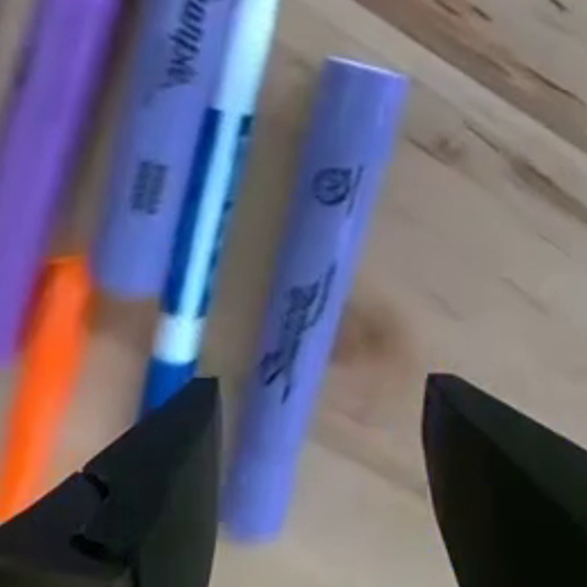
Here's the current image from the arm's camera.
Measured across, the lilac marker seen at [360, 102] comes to 16 mm.
